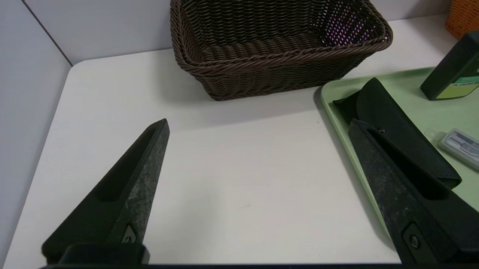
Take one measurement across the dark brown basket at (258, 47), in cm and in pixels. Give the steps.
Real size ≈ 27.1 cm
Edges: (173, 50), (381, 50)
Size in the image = 381 − 173 = 208 px
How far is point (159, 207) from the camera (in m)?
0.299
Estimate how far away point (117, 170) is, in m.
0.084
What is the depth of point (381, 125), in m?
0.315
